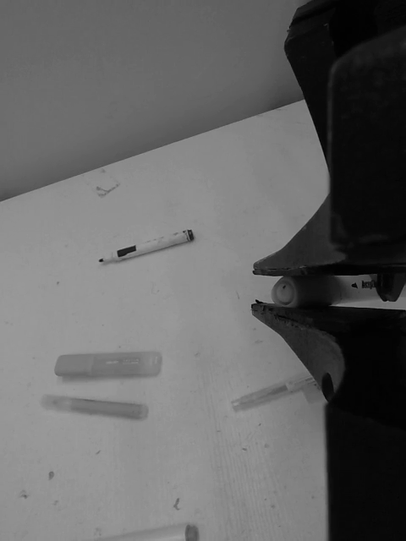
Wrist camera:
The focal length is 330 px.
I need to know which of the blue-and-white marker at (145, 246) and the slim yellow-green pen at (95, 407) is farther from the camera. Of the blue-and-white marker at (145, 246) and the slim yellow-green pen at (95, 407), the more remote from the camera is the blue-and-white marker.
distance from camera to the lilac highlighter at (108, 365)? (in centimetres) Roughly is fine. Relative to the camera, the lilac highlighter at (108, 365) sits at a depth of 35 cm.
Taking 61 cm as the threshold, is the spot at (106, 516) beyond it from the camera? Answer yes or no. No.
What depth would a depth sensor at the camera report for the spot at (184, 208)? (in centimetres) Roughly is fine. In this image, the depth of the spot at (184, 208) is roughly 51 cm.
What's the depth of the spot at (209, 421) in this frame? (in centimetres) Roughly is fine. From the viewpoint of this photo, the spot at (209, 421) is 30 cm away.
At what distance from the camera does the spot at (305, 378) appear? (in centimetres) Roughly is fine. The camera depth at the spot at (305, 378) is 30 cm.
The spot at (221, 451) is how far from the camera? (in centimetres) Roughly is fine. The spot at (221, 451) appears at a camera distance of 28 cm.
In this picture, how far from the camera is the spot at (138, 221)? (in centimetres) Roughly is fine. In camera coordinates, the spot at (138, 221) has a depth of 51 cm.
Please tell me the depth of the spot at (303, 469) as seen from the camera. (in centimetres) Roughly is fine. The camera sees the spot at (303, 469) at a depth of 26 cm.
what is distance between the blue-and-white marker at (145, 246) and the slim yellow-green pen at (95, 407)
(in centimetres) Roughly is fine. A straight line from the blue-and-white marker at (145, 246) to the slim yellow-green pen at (95, 407) would be 21 cm long.
